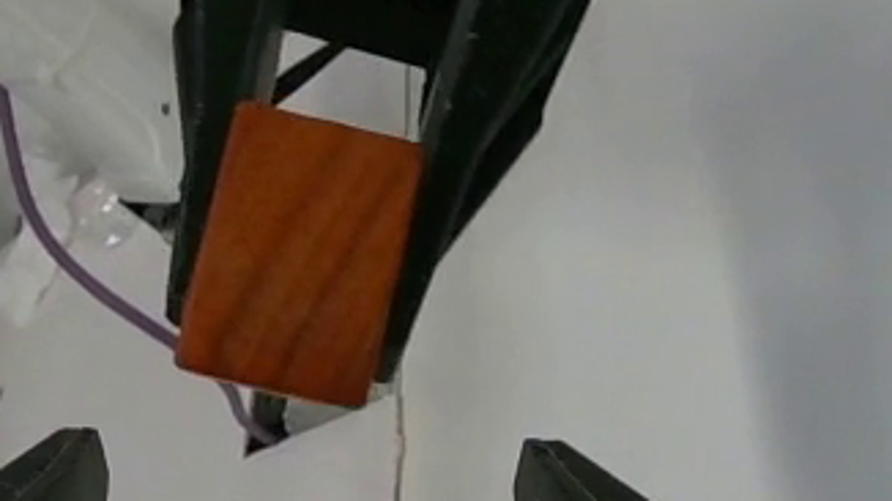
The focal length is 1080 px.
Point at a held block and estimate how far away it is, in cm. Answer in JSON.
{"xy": [302, 250], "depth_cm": 16.5}
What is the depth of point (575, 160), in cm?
60.1
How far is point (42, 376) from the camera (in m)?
0.983
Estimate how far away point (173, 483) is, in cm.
73.9
